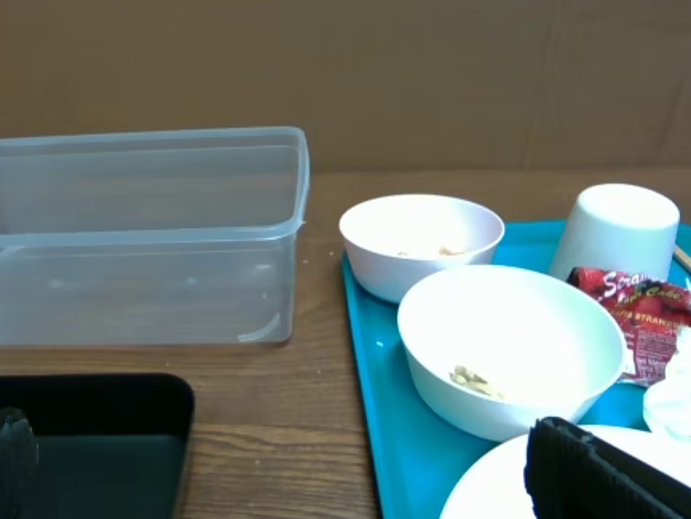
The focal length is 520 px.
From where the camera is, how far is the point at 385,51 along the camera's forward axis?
20.66 inches

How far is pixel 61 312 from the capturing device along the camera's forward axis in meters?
0.34

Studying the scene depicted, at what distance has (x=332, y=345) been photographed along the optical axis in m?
0.36

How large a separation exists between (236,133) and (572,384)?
0.31 meters

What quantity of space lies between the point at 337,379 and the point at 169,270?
0.418 ft

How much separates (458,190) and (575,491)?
50.1 cm

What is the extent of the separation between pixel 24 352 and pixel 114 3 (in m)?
0.35

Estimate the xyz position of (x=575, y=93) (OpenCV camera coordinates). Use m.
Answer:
(0.235, -0.172, 0.563)

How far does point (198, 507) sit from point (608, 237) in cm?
29.2

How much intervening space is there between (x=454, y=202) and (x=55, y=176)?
1.187ft

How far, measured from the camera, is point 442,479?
0.28m

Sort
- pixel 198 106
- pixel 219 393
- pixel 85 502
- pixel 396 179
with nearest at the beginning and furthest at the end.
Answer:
pixel 85 502
pixel 219 393
pixel 198 106
pixel 396 179

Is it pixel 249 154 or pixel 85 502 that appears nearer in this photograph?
pixel 85 502

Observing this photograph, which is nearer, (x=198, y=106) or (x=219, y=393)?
(x=219, y=393)

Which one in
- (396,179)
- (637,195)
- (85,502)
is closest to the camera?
(85,502)

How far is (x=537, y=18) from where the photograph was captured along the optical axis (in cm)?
51.6

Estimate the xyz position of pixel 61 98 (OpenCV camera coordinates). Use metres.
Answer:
(-0.316, -0.180, 0.539)

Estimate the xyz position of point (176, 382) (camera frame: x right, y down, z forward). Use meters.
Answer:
(-0.092, 0.066, 0.271)

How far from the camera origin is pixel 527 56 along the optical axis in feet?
1.76

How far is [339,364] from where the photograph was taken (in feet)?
1.14

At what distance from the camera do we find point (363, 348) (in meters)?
0.34

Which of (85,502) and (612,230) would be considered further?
(612,230)

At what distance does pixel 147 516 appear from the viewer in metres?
0.25
